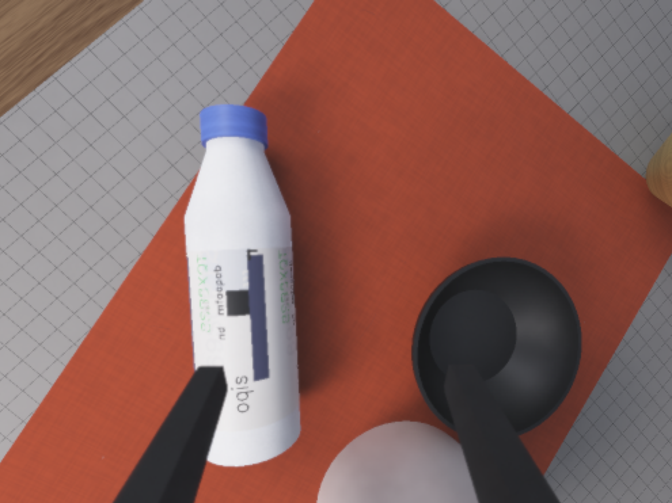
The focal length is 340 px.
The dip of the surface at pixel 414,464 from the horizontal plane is 86 degrees.
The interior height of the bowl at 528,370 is 0.025 meters.
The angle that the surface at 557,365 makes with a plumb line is 28 degrees.
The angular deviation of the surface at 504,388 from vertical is 46 degrees.
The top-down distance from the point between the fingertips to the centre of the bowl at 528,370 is 0.098 meters.
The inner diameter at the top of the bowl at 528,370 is 0.093 meters.
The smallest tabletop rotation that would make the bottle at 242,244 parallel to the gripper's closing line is 88 degrees.
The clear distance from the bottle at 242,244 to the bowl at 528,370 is 0.058 meters.
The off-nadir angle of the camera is 9 degrees.
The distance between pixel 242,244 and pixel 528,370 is 0.180 meters.
